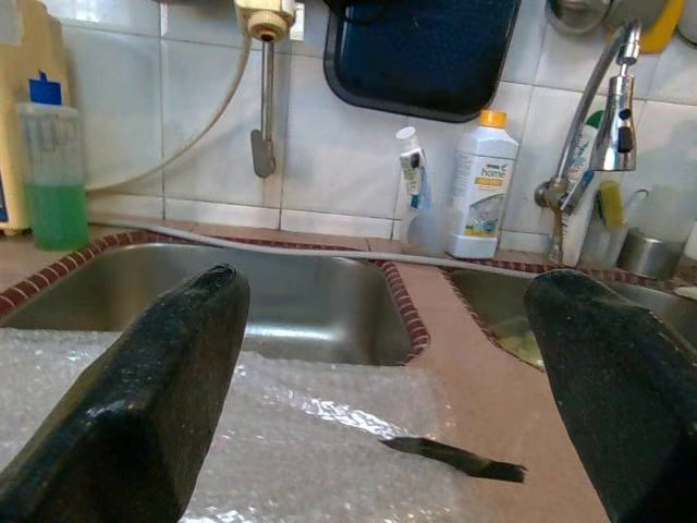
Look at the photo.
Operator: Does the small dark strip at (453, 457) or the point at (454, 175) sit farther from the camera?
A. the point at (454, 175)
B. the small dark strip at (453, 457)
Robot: A. the point at (454, 175)
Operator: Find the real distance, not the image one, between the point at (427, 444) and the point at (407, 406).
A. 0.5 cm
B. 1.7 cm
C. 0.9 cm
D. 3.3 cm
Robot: D. 3.3 cm
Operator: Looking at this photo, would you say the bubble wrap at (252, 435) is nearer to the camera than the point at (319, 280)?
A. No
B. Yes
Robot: B. Yes
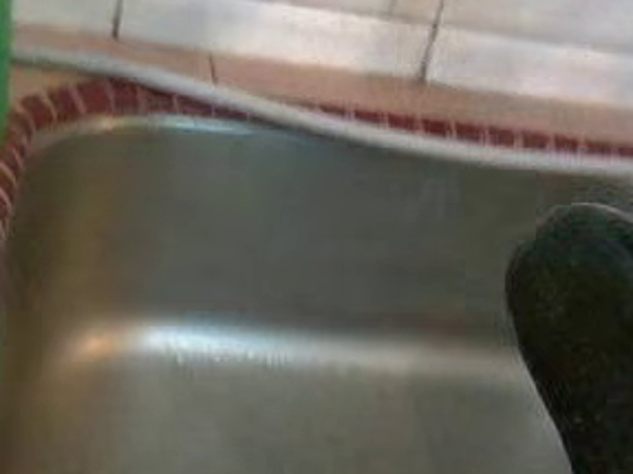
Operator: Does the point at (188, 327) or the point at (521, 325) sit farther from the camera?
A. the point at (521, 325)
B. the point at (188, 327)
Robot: B. the point at (188, 327)
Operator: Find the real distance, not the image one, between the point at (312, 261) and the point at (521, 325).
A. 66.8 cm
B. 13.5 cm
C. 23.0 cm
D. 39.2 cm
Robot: D. 39.2 cm
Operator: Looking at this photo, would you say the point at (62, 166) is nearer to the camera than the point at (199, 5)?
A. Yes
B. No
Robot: A. Yes
